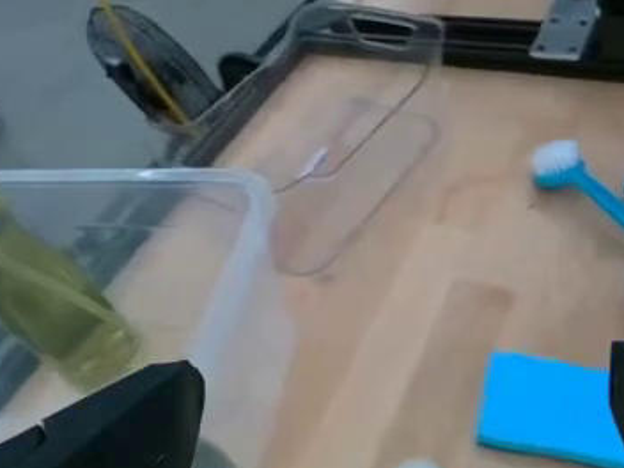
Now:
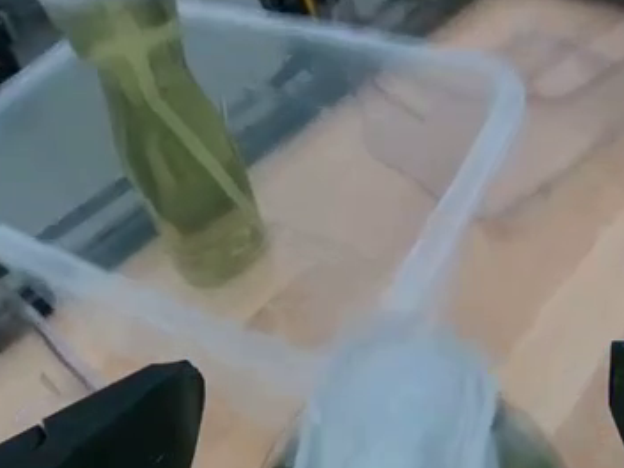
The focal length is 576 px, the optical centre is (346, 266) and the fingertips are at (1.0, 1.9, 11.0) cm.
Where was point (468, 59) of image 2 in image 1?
[230, 173]
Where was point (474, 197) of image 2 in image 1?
[244, 275]
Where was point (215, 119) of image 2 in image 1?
[62, 258]
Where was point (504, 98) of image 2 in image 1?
[257, 198]
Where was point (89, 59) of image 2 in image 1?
out of view
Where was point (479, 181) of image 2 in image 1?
[246, 264]
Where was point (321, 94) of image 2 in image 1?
[144, 220]
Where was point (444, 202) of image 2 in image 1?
[221, 286]
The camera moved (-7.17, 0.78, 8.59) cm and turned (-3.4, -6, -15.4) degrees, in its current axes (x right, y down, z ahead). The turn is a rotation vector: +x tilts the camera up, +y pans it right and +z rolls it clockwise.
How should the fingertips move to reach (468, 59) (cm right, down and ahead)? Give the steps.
Match in image 1: (230, 173)
Lens distortion: small
Corrected for the turn = (230, 173) rotated by (3.4, 6, 15.4) degrees = (323, 120)
Parallax in x = 323 - 468 = -145 px
Pixels from centre = 323 - 346 = -23 px
Depth = (focal length * move right - pixels from centre * move ahead) / parallax = (576 * (-7.17) - (-23) * 8.59) / (-145) = (-4129.92 - (-197.57)) / (-145) = -3932.35 / (-145) = 27.1 cm
Right of the camera = (x - centre x) * depth / focal length = (468 - 346) * 27.1 / 576 = 5.7 cm
Down from the camera = (y - centre y) * depth / focal length = (59 - 266) * 27.1 / 576 = -9.7 cm
Offset = (right, down, depth) - fingertips = (5.7, -9.7, 27.1) - (1.0, 1.9, 11.0) = (4.7, -11.6, 16.1) cm
Between the fingers? no
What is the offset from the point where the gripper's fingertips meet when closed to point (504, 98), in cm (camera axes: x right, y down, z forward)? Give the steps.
Match in image 1: (257, 198)
Lens distortion: small
Corrected for the turn = (257, 198) rotated by (3.4, 6, 15.4) degrees = (342, 151)
Parallax in x = 342 - 504 = -162 px
Pixels from centre = 342 - 346 = -4 px
Depth = (focal length * move right - pixels from centre * move ahead) / parallax = (576 * (-7.17) - (-4) * 8.59) / (-162) = (-4129.92 - (-34.36)) / (-162) = -4095.56 / (-162) = 25.3 cm
Right of the camera = (x - centre x) * depth / focal length = (504 - 346) * 25.3 / 576 = 6.9 cm
Down from the camera = (y - centre y) * depth / focal length = (98 - 266) * 25.3 / 576 = -7.4 cm
Offset = (right, down, depth) - fingertips = (6.9, -7.4, 25.3) - (1.0, 1.9, 11.0) = (5.9, -9.3, 14.3) cm
Between the fingers? no
